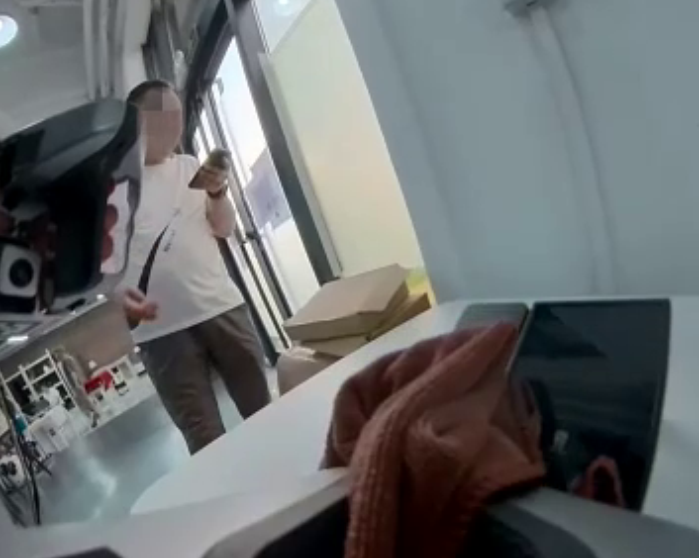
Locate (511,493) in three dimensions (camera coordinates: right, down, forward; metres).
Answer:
(0.044, 0.059, 0.062)

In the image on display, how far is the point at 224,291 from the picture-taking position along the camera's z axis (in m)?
1.020

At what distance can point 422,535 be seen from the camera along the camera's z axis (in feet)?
0.214

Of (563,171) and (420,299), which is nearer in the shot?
(563,171)

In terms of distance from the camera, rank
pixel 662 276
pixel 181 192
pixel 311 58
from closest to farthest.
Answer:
pixel 662 276, pixel 181 192, pixel 311 58

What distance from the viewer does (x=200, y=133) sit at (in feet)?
7.299

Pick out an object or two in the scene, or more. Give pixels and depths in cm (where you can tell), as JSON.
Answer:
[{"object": "red-brown cloth", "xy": [420, 452], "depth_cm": 7.0}, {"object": "black desk phone", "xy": [599, 380]}]

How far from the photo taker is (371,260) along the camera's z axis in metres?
1.323

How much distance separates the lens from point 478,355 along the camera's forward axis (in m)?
0.091

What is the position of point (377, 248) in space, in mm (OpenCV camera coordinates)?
(116, -132, 1269)

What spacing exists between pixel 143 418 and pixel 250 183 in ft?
11.458

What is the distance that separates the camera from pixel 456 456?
0.067 m

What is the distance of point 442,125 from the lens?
1.710ft

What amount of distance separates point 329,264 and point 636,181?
132.9cm

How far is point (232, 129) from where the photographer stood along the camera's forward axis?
1917 millimetres

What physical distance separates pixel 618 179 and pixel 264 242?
198.0 cm

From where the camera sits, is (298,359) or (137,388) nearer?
(298,359)

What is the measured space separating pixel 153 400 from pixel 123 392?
1.089 m
